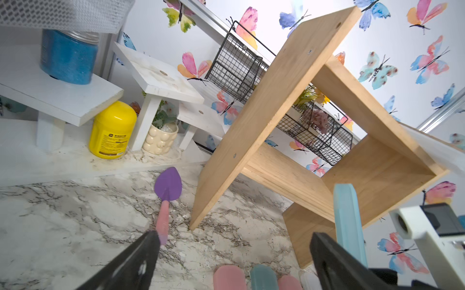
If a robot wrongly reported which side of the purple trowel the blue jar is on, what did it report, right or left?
right
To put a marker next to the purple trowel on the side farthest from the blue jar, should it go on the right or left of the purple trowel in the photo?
right
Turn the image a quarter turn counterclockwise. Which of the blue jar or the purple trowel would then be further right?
the purple trowel
